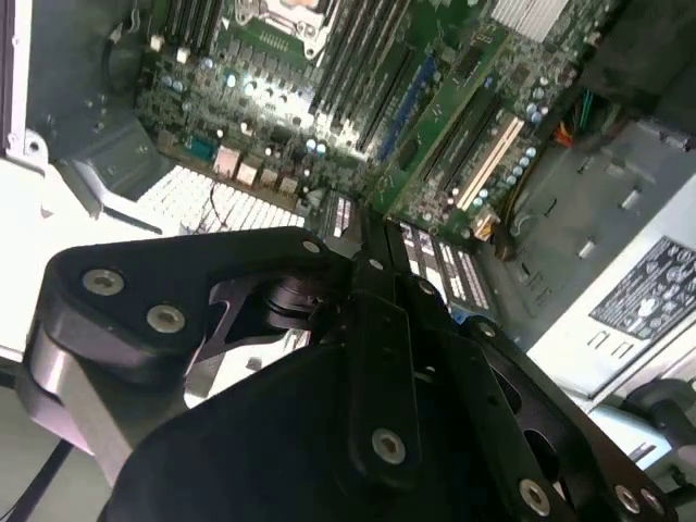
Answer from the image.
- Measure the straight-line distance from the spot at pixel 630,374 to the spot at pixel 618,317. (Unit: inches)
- 2.0in
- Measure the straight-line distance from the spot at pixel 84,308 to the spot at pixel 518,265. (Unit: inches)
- 12.7in
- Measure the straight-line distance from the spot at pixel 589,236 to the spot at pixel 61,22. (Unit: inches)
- 12.9in
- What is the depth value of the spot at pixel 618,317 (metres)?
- 0.268m
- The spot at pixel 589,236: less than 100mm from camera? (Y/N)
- N
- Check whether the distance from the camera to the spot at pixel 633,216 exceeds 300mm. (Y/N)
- N
